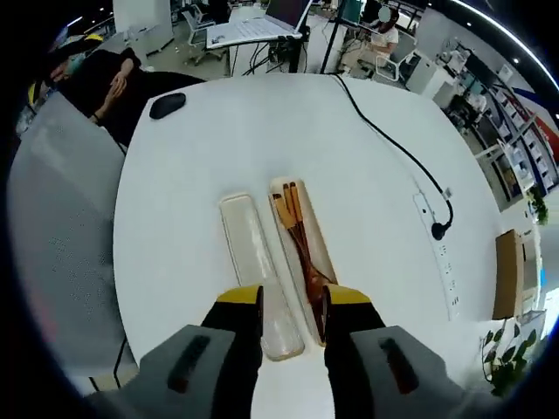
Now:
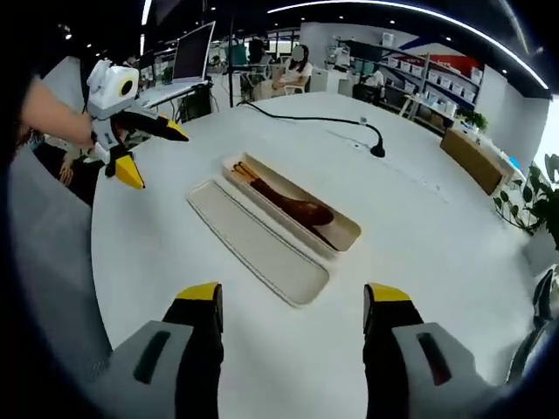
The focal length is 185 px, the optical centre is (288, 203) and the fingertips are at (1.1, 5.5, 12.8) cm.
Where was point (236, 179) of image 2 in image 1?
[277, 215]
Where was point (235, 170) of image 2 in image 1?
[282, 196]
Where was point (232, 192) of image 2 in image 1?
[267, 228]
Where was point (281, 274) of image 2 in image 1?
[270, 330]
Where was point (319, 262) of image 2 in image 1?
[303, 335]
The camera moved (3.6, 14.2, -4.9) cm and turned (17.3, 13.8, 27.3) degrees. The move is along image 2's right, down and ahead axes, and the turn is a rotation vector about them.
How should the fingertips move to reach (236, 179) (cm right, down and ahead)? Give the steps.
In image 1: (277, 215)
Lens distortion: small
Without the rotation = (277, 215) rotated by (-17.3, -13.8, -27.3) degrees = (252, 289)
Disparity in y = 289 − 179 = 110 px
Pixels from centre = 289 − 203 = 86 px
Depth = (focal length × move down − pixels from centre × move ahead) ÷ disparity = (185 × 14.2 − 86 × (-4.9)) ÷ 110 = (2627 − (-421.4)) ÷ 110 = 3048.4 ÷ 110 = 27.7 cm
Right of the camera ≈ -8.1 cm
Down from the camera ≈ -3.7 cm
From the fingertips = (right, down, depth) − fingertips = (-8.1, -3.7, 27.7) − (1.1, 5.5, 12.8) = (-9.2, -9.2, 14.9) cm
If I closed now, would that point be between the fingertips? no
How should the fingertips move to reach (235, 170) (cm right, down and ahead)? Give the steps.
In image 1: (282, 196)
Lens distortion: small
Without the rotation = (282, 196) rotated by (-17.3, -13.8, -27.3) degrees = (248, 267)
Disparity in y = 267 − 170 = 97 px
Pixels from centre = 267 − 203 = 64 px
Depth = (focal length × move down − pixels from centre × move ahead) ÷ disparity = (185 × 14.2 − 64 × (-4.9)) ÷ 97 = (2627 − (-313.6)) ÷ 97 = 2940.6 ÷ 97 = 30.3 cm
Right of the camera ≈ -9.1 cm
Down from the camera ≈ -5.6 cm
From the fingertips = (right, down, depth) − fingertips = (-9.1, -5.6, 30.3) − (1.1, 5.5, 12.8) = (-10.2, -11.1, 17.5) cm
If I closed now, would that point be between the fingertips? no
